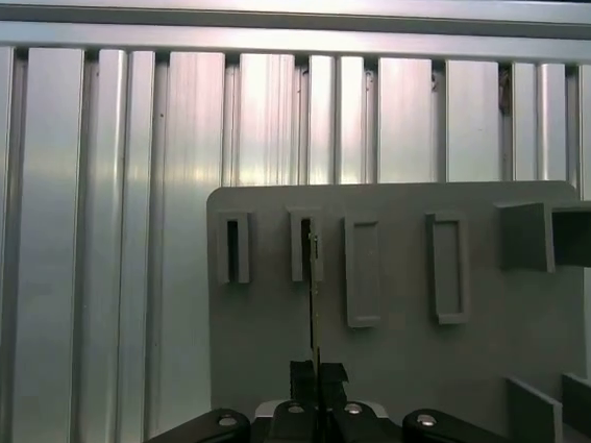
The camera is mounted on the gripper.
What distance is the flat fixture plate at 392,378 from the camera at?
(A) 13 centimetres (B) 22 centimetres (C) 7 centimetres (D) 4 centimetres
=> B
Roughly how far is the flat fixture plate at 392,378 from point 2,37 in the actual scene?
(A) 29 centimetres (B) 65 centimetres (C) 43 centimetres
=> A
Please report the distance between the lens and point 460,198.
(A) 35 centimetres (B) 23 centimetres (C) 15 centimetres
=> B
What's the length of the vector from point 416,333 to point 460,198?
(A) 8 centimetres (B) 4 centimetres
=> A
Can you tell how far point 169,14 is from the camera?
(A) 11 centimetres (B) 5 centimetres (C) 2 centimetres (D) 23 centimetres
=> D
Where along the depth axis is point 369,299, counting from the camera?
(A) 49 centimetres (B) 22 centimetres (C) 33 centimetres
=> B
